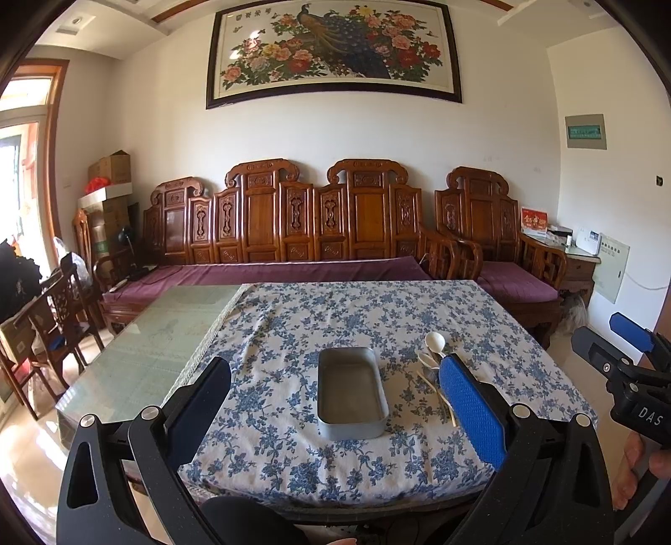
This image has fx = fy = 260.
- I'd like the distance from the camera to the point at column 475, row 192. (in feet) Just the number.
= 5.0
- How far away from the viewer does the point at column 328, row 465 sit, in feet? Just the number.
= 1.1
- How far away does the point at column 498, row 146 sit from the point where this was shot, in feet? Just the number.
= 4.7
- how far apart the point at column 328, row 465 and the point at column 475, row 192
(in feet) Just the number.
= 5.9
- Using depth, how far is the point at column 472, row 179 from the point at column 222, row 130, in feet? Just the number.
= 5.9
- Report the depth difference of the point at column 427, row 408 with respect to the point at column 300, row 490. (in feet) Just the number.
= 0.5
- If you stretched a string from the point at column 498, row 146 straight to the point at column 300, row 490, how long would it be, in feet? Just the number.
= 7.1
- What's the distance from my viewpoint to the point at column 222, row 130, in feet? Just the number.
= 4.8
